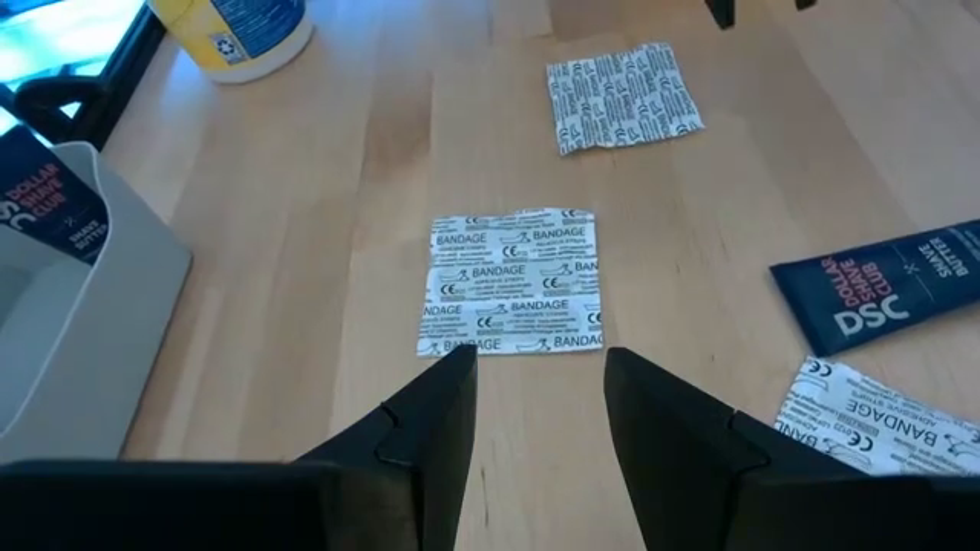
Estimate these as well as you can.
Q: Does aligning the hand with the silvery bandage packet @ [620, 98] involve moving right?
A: yes
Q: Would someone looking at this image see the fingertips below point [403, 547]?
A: no
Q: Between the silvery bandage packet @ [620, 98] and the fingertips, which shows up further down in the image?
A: the fingertips
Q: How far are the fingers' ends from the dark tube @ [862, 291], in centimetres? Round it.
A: roughly 17 cm
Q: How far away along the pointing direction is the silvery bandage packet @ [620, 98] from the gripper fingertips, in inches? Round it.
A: roughly 9 in
